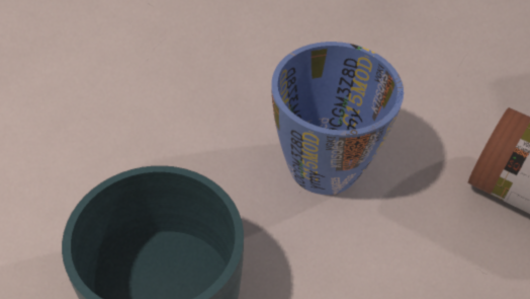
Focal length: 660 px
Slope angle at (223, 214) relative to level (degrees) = 89
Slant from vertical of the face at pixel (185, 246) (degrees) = 90
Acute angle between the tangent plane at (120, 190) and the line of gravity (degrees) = 1
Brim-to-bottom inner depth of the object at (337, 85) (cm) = 6.9
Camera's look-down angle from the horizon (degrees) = 49
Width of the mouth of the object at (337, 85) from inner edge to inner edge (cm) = 6.6
